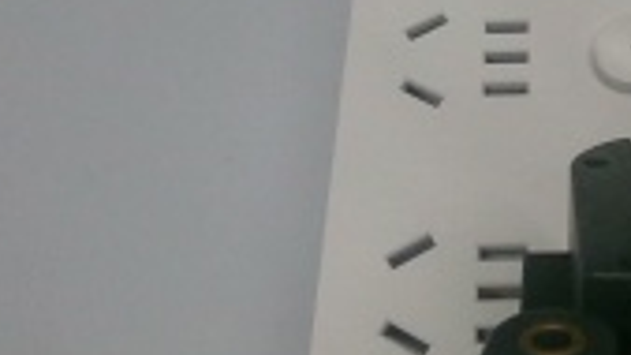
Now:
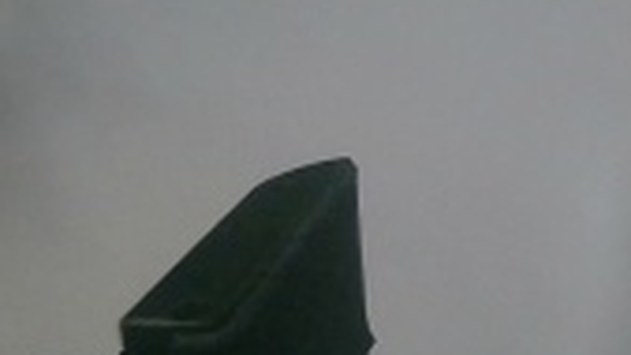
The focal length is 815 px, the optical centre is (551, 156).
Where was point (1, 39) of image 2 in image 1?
out of view
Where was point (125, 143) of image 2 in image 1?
out of view
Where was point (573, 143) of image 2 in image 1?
out of view
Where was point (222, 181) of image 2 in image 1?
out of view
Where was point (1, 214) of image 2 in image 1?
out of view
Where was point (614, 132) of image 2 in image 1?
out of view
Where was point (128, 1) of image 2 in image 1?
out of view
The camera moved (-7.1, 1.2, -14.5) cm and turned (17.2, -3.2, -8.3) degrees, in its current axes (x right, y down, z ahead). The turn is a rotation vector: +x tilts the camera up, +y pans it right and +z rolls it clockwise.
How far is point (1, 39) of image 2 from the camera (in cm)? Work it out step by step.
In image 1: out of view, so can't triangulate
Estimated depth ≈ 37.8 cm
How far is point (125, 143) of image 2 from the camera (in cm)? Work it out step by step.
In image 1: out of view, so can't triangulate
Estimated depth ≈ 33.5 cm
